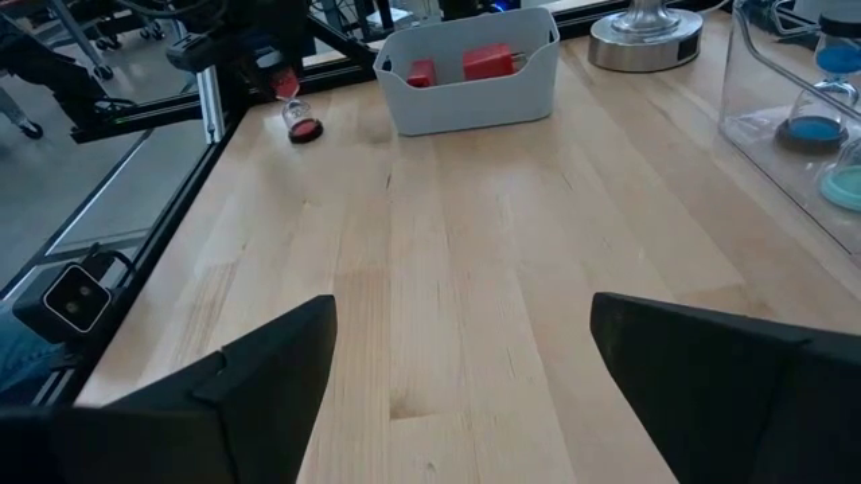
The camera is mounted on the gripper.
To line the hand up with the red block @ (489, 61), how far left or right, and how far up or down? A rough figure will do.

Right 0.06 m, up 0.07 m

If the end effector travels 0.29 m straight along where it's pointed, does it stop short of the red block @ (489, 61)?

Yes

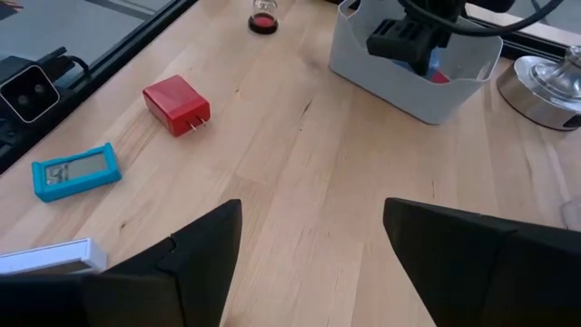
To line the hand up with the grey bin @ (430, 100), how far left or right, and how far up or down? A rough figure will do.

Right 0.16 m, up 0.00 m

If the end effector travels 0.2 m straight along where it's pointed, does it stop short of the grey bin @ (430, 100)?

Yes

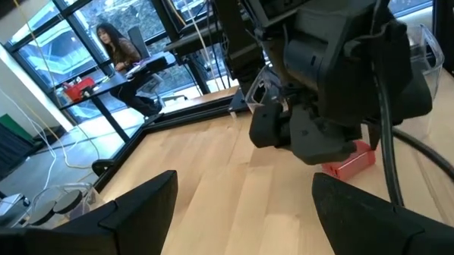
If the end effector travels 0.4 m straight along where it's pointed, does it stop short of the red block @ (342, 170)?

No

